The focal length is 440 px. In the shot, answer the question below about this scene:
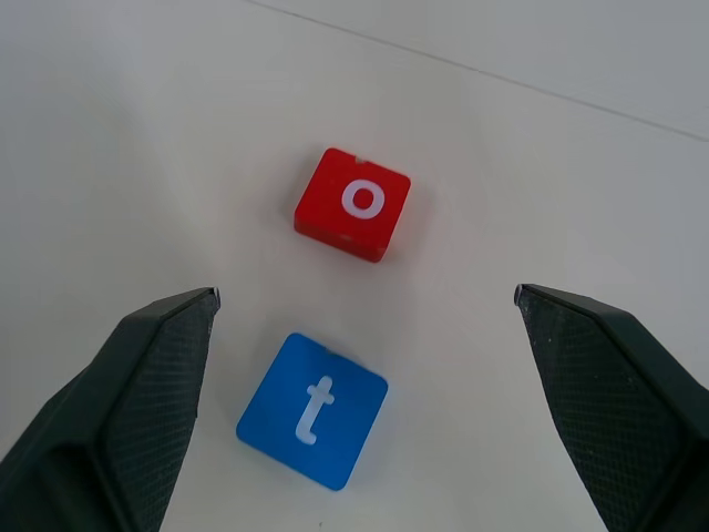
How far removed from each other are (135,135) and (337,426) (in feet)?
0.453

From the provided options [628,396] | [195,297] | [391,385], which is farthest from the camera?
[391,385]

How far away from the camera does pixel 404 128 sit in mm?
190

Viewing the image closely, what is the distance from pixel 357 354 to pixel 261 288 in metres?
0.041

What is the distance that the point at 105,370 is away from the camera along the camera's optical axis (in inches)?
2.54

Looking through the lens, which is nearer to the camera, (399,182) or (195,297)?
(195,297)

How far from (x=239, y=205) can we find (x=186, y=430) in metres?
0.101

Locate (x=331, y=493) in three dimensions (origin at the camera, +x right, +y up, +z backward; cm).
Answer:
(-0.5, -6.8, -12.9)

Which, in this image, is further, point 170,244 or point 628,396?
point 170,244

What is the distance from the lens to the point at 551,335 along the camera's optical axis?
0.088m

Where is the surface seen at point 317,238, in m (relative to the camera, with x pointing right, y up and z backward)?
(-0.011, 0.010, -0.163)

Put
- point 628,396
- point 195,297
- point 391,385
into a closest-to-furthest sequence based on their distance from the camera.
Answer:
point 628,396 < point 195,297 < point 391,385

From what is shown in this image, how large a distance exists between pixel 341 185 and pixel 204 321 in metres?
0.082

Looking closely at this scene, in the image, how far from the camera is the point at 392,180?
0.534ft

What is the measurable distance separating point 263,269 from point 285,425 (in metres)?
0.056

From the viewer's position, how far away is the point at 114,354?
2.67 inches

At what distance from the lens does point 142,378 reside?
0.065 meters

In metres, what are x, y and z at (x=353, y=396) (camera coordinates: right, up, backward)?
(0.002, -0.039, -0.132)

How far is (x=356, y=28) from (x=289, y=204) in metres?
0.107

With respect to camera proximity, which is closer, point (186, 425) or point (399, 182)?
point (186, 425)

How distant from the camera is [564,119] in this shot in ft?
0.676

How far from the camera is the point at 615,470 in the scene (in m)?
0.068

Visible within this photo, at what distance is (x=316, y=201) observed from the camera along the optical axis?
6.21 inches
